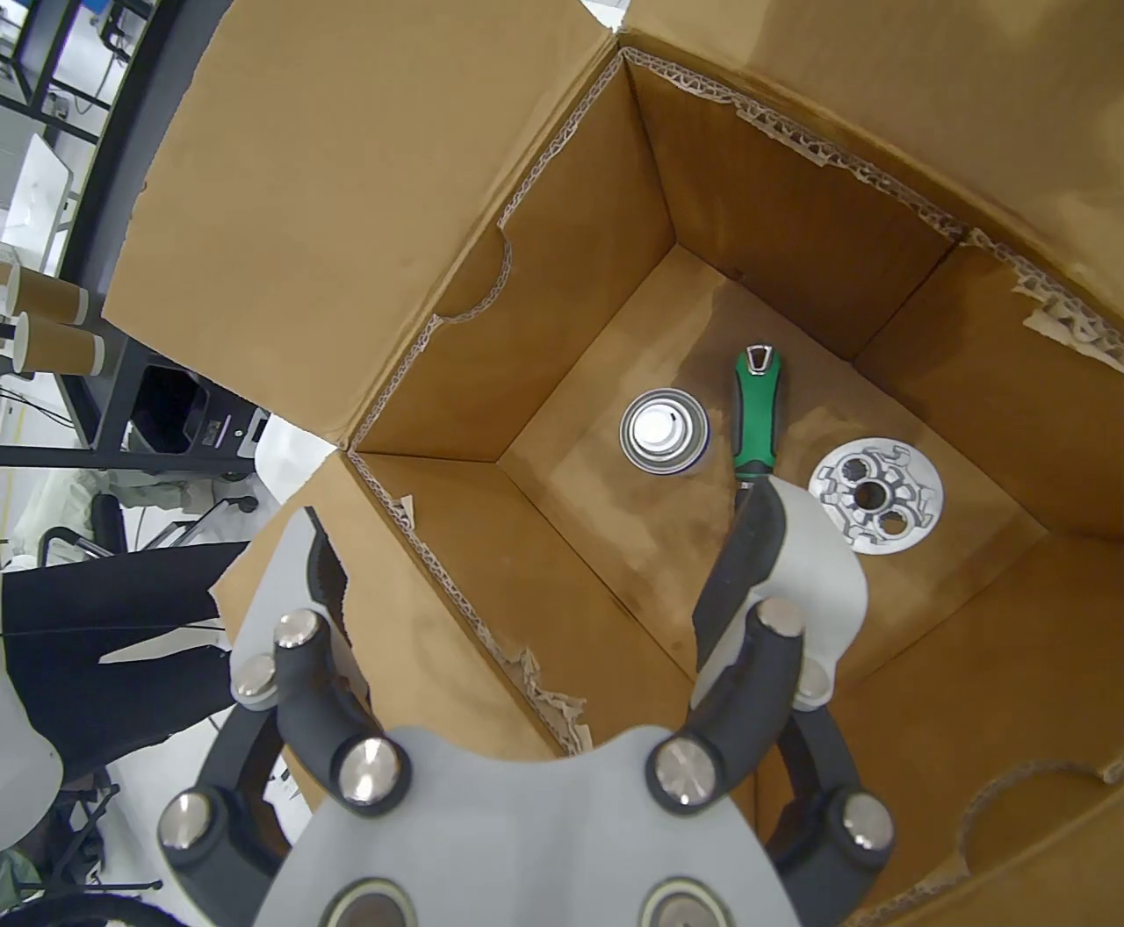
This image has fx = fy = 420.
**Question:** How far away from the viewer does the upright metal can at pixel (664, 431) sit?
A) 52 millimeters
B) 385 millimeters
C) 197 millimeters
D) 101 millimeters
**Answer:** C

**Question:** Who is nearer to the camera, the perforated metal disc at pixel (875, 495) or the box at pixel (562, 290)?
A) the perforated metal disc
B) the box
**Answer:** A

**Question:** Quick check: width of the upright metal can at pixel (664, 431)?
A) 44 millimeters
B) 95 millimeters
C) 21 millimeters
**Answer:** A

